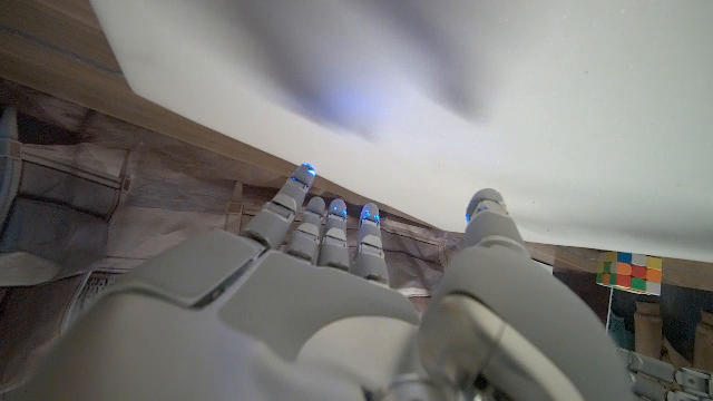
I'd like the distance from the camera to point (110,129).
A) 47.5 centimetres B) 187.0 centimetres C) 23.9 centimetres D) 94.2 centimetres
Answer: A)
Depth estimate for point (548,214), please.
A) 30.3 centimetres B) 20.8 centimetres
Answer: A)
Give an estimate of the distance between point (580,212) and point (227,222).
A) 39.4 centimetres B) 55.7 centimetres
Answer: B)
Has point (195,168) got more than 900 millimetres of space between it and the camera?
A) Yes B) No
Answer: B)
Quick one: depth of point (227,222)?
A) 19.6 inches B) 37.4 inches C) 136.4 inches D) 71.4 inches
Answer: A)
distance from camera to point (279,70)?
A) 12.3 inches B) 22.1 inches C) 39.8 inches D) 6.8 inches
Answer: D)
